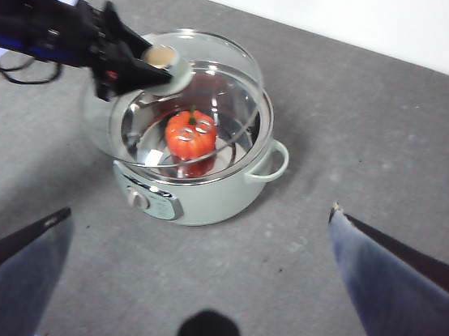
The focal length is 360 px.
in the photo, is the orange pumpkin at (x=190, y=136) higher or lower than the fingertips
higher
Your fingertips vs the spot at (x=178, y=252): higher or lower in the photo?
higher
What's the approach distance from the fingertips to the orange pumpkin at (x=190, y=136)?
39.0 centimetres
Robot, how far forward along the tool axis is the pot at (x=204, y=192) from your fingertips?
30.0 centimetres
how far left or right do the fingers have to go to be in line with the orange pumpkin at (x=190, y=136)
left by 1.7 centimetres
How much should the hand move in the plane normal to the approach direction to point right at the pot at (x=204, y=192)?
right by 0.3 centimetres; down by 15.2 centimetres
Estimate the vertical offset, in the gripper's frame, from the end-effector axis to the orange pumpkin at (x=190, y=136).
down by 10.7 centimetres
